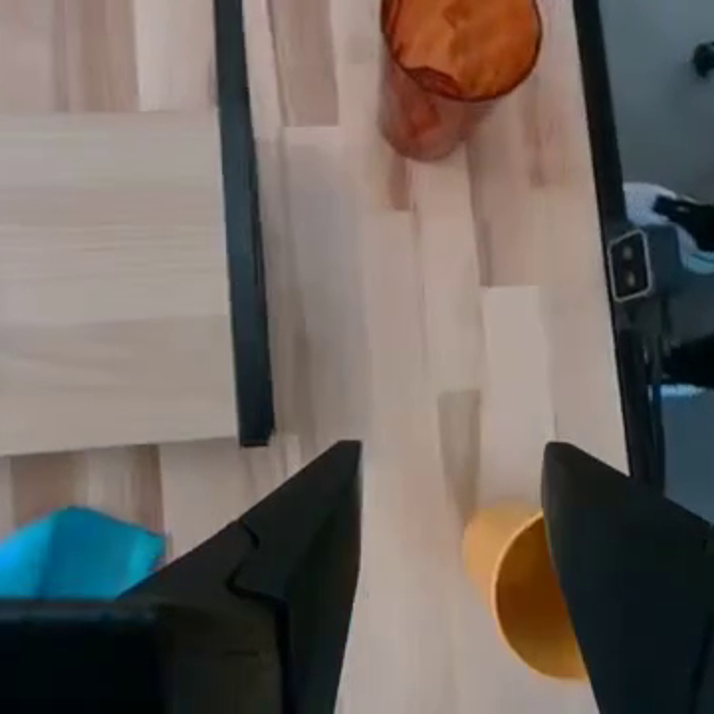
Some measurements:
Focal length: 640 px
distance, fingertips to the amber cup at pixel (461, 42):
15.2 in
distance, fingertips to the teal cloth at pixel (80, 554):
13.9 in
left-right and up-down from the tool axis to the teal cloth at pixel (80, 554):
8.1 in left, 7.2 in down
